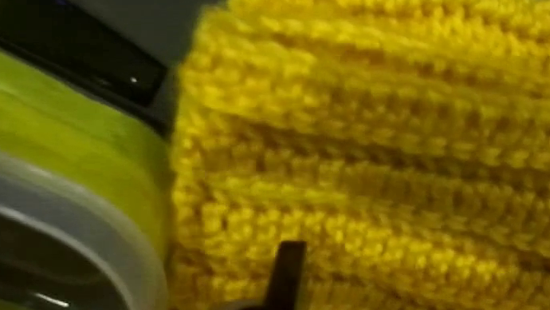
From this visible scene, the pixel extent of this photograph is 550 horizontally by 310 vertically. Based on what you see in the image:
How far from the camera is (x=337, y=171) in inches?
6.06

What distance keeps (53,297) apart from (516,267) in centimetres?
15.9

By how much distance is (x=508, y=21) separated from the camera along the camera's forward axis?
152 millimetres

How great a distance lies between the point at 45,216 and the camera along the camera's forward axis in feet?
0.47

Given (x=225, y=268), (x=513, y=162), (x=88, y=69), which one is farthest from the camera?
(x=88, y=69)

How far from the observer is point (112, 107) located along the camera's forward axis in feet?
0.65

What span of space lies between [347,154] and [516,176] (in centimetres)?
4.5

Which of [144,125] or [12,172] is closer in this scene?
[12,172]

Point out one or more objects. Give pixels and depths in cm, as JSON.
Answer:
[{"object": "yellow towel", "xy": [453, 140], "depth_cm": 14.4}]

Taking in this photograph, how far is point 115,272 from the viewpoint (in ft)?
0.48

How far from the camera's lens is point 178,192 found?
0.17 meters

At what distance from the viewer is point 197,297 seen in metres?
0.18

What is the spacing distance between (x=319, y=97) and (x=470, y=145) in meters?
0.04

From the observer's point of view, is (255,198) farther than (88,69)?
No

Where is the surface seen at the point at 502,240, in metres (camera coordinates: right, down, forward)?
(0.062, 0.023, 0.152)

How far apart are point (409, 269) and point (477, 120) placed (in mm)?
47

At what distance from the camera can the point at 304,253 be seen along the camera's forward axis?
14.6 cm

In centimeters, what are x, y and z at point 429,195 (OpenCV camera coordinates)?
(4.1, 1.1, 15.2)
